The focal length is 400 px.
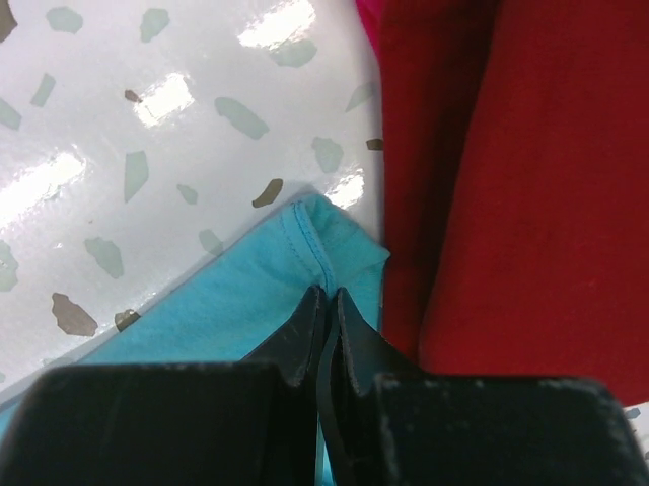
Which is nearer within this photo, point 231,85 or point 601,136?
point 601,136

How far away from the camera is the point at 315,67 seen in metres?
0.136

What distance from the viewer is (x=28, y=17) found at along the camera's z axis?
0.114 meters

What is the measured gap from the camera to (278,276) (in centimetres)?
15.2

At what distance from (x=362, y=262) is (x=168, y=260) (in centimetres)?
7.4

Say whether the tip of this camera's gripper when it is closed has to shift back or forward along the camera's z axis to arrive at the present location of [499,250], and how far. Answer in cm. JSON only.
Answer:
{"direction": "back", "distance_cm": 2.7}

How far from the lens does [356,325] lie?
4.09 inches

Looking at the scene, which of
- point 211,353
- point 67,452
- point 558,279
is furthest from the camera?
point 211,353

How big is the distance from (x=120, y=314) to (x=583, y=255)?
0.166 meters

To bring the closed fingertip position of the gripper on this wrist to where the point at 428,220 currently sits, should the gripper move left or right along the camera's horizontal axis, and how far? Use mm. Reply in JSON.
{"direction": "right", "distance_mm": 36}

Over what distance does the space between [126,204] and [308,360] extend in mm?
97

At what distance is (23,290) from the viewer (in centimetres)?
14.1

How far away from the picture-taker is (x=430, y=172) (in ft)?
0.451

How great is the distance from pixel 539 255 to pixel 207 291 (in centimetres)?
11.7

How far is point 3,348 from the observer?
14.7 centimetres

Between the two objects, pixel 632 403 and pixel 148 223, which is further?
pixel 632 403

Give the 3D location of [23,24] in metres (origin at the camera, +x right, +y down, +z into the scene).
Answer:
(-0.090, -0.065, 0.115)

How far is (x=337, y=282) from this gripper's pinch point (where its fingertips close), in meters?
0.008

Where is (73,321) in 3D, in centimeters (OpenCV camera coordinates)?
(-9.8, 2.7, 14.9)

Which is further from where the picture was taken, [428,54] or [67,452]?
[428,54]

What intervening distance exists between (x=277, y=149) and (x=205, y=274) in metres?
0.054

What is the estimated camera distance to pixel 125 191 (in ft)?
0.450

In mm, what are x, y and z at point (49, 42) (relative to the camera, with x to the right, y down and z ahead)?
(-84, -62, 117)

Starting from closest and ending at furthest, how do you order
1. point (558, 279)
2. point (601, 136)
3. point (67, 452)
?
point (67, 452)
point (601, 136)
point (558, 279)

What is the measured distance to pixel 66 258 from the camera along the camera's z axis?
0.461 feet

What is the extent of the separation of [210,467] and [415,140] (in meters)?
0.123

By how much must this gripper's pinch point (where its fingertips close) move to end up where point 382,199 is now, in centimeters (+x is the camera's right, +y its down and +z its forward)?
(2.1, -3.8, 1.0)
